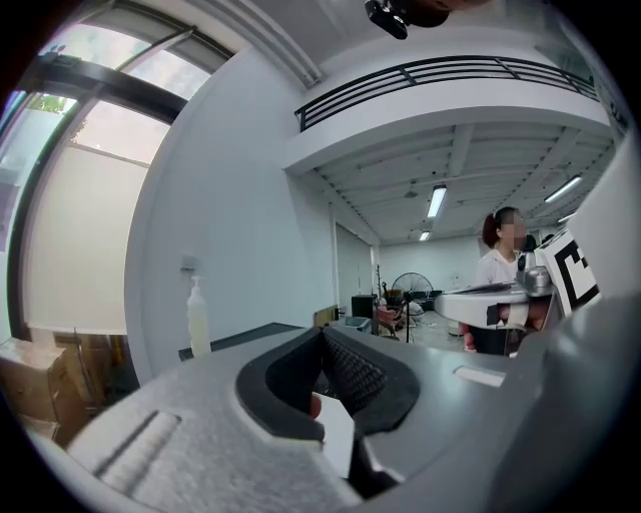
1. Estimate how far pixel (265, 328) lies from pixel (240, 309) in the physical scene. Use m.
about 0.33 metres
2. In this picture, how far from the camera is pixel (255, 196)? Use m.
about 1.21 metres
3. How far away from the viewer does pixel (240, 309) sit? Use m.
about 1.00 metres
4. depth from camera for pixel (454, 202)
Use m.
about 2.57 metres
5. What depth does the camera see pixel (215, 135) at? Use m.
about 0.86 metres
6. How far off is pixel (265, 328) from whoever took this picture? Use m.
about 0.81 metres
7. I want to know how far pixel (413, 276) is from the camera. Use m.
about 2.44 metres
